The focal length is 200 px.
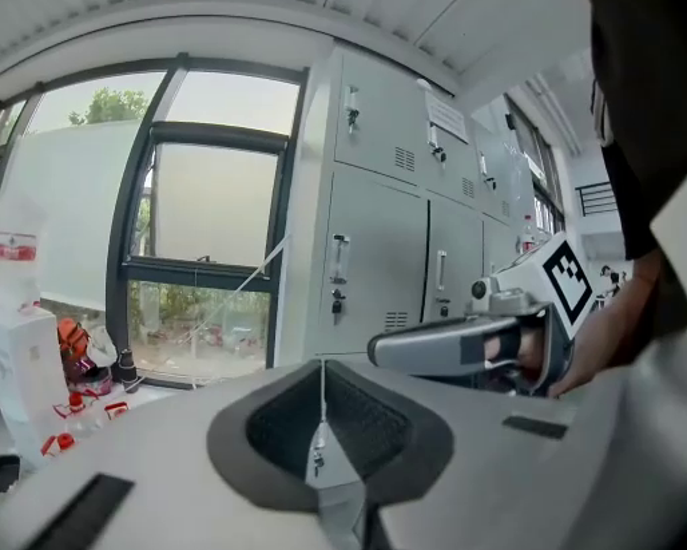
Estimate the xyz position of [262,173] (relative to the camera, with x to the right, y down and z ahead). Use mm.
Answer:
(-499, -638, 1105)

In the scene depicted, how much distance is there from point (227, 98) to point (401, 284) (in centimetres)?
164.1

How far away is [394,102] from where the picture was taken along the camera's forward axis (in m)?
0.51

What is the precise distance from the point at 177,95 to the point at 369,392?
6.447 ft

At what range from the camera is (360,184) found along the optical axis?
0.47m

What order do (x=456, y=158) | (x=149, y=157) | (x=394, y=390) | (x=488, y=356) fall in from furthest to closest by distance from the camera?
(x=149, y=157), (x=456, y=158), (x=488, y=356), (x=394, y=390)

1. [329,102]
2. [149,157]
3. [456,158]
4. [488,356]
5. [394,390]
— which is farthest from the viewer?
[149,157]

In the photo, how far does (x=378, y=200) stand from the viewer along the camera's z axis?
48.9cm

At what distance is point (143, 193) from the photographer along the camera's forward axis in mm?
855

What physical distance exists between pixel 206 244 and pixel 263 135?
76.7 cm

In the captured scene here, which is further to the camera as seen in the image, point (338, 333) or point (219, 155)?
point (219, 155)

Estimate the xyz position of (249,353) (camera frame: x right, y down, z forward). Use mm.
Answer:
(-533, 466, 1056)

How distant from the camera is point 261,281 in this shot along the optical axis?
1.06 meters

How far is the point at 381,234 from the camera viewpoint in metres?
0.50

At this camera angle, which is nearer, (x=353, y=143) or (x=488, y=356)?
(x=488, y=356)

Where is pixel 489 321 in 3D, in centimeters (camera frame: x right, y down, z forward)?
(10.7, 3.5, 13.3)

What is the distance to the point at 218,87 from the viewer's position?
0.94 meters

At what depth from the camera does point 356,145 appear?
0.47 metres

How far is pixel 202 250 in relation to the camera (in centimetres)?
101.2

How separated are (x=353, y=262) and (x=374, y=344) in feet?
1.12

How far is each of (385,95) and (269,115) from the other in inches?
39.04

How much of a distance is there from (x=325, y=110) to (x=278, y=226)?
72.5cm

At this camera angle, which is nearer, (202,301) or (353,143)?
(353,143)
